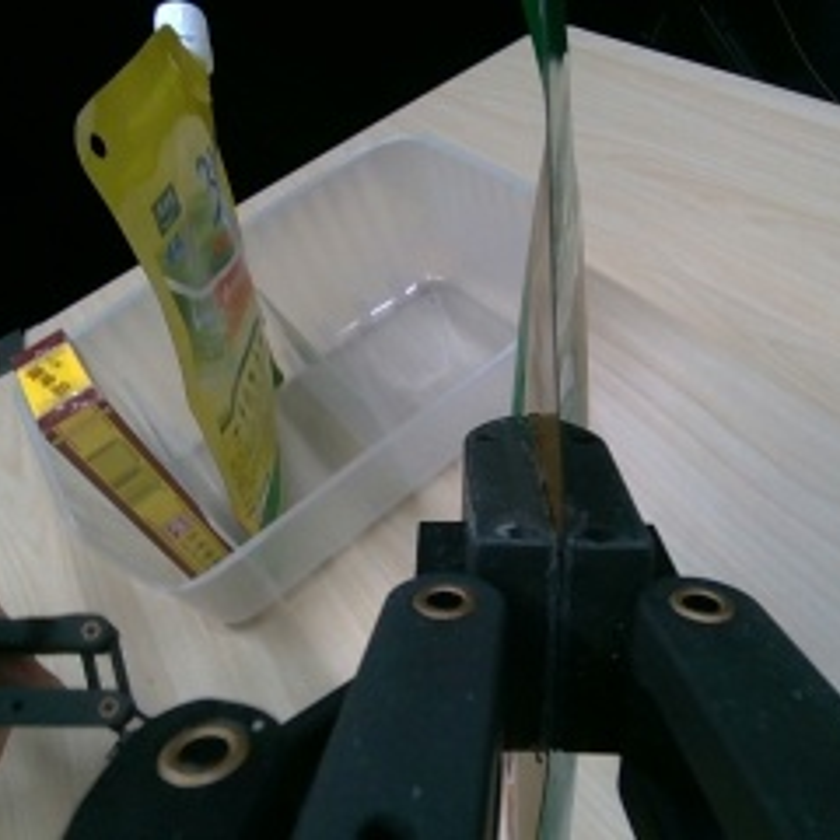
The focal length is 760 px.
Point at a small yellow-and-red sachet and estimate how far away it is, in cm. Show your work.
Location: (120, 467)
Opposite edges: (84, 473), (134, 435)
Apparent size = √((134 − 84)² + (473 − 435)²) = 63 px
True size ≈ 2.2 cm
Depth = focal length × true size ÷ apparent size = 760 × 2.2 ÷ 63 = 26.5 cm
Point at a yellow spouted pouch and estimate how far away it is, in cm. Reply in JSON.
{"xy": [187, 264], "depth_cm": 25.0}
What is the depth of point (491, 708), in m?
0.06
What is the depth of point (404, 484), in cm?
34.7
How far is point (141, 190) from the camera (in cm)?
22.3
